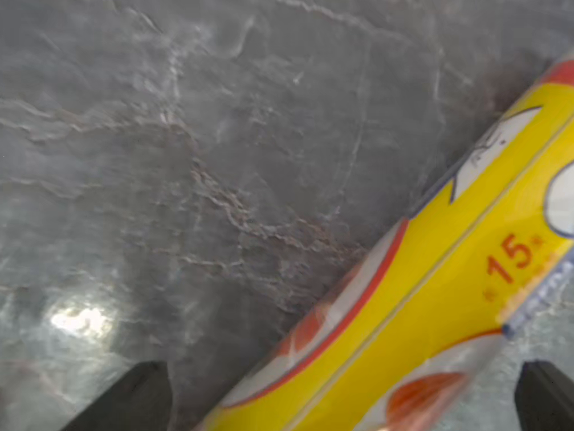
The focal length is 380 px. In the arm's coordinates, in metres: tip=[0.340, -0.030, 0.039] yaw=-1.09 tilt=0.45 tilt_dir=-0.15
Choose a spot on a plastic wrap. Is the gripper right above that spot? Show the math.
Plastic wrap: at (314, 427)
Where the gripper would land: (334, 381)
Gap right in the picture ≈ -0.006 m
Gap up in the picture ≈ -0.003 m
Picture right, in the arm's axes = (cos(yaw), sin(yaw)) = (cos(-1.09), sin(-1.09)) = (0.462, -0.887)
Picture up, in the arm's axes = (-sin(yaw), cos(yaw)) = (0.887, 0.462)
Move = gap right × picture right + gap up × picture up = -0.006 × (0.462, -0.887) + (-0.003) × (0.887, 0.462) = (-0.005, 0.004) m
Goal = tip + move = (0.340, -0.030) + (-0.005, 0.004) = (0.335, -0.026) m
Distance to move = √((-0.005)² + 0.004²) = 0.006 m
Lined up (within 0.02 m)? 0.006 < 0.02, so yes
